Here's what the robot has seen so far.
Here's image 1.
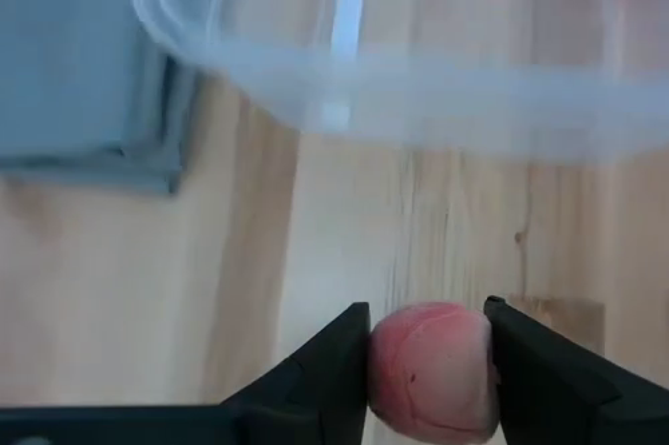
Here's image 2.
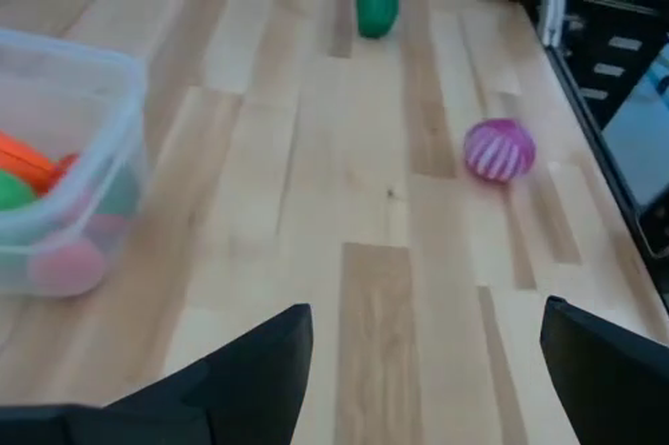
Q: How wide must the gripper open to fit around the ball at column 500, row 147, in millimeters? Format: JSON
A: {"estimate_mm": 56}
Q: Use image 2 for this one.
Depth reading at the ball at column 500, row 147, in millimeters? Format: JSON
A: {"estimate_mm": 328}
